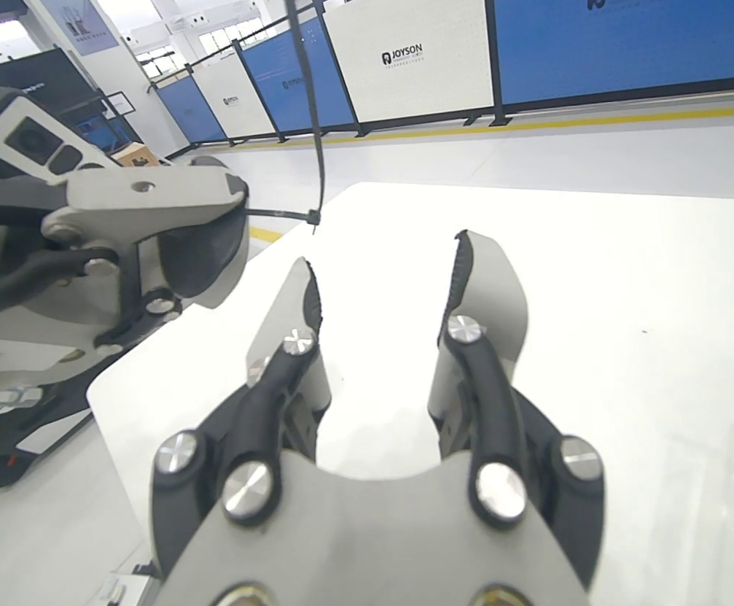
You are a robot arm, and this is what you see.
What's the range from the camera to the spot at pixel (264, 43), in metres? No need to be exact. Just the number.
2.74

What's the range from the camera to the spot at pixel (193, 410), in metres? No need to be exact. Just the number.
0.39

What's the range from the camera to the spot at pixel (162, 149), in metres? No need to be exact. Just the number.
4.49

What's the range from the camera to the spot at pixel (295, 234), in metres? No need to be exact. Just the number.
0.62

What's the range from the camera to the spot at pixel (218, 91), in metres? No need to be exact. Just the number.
3.53

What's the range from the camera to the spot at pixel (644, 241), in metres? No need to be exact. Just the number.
0.33

